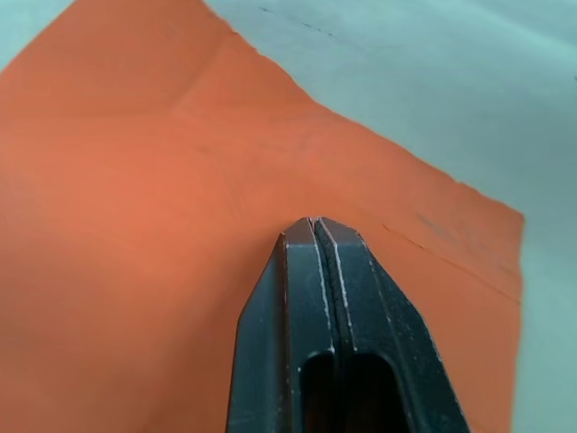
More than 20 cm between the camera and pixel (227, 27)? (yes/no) no
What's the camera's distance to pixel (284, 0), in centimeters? It's roughly 15.9 cm from the lens.
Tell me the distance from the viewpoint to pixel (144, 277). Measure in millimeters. 89 mm or so.
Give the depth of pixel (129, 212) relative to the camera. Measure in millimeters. Around 96 mm.
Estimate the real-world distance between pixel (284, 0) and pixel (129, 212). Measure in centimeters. Estimated: 11.1 cm.
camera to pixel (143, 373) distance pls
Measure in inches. I'd estimate 3.1 in.
